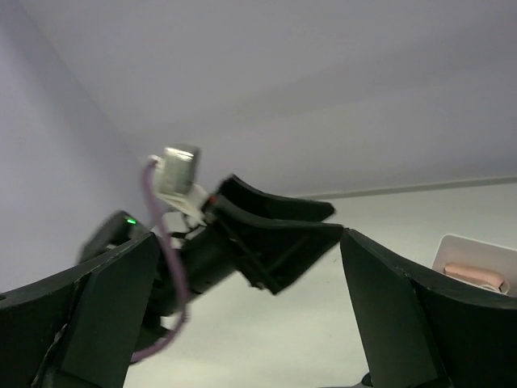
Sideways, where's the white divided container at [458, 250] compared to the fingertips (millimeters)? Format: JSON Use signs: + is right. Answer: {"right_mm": 255}
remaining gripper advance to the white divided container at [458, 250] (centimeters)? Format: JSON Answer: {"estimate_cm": 12.1}
